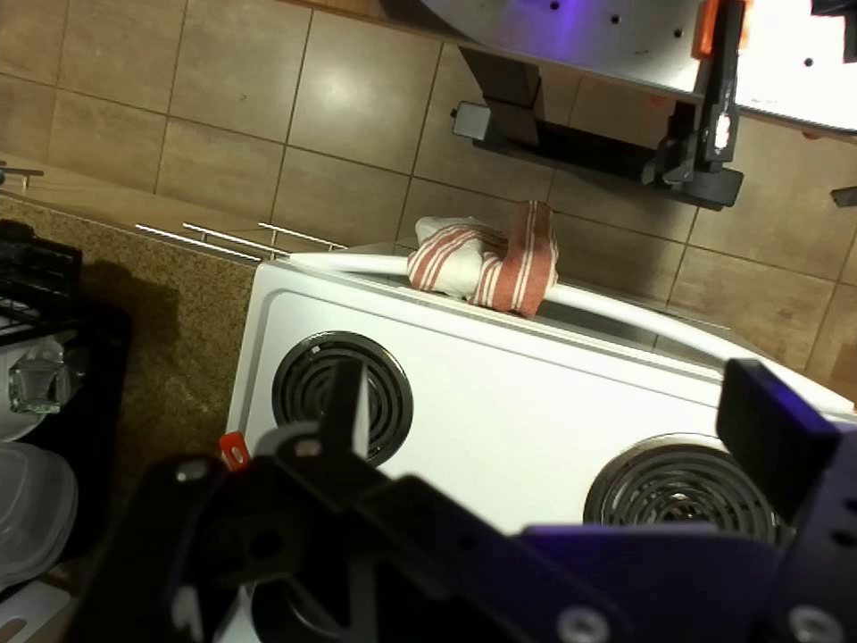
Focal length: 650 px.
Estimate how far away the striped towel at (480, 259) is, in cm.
85.2
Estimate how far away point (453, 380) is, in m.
0.809
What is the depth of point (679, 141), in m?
0.488
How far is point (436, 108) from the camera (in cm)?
162.5
